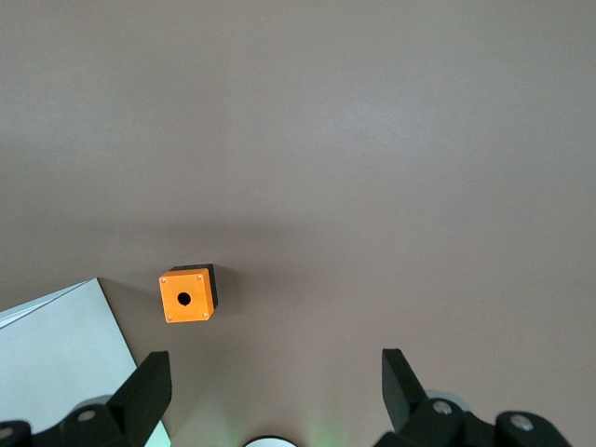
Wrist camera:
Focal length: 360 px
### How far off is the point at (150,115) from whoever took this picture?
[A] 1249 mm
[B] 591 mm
B

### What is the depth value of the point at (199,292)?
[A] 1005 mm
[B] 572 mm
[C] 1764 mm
B

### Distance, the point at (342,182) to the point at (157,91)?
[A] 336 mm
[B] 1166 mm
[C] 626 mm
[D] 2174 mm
A

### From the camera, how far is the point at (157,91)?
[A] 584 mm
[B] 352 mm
A

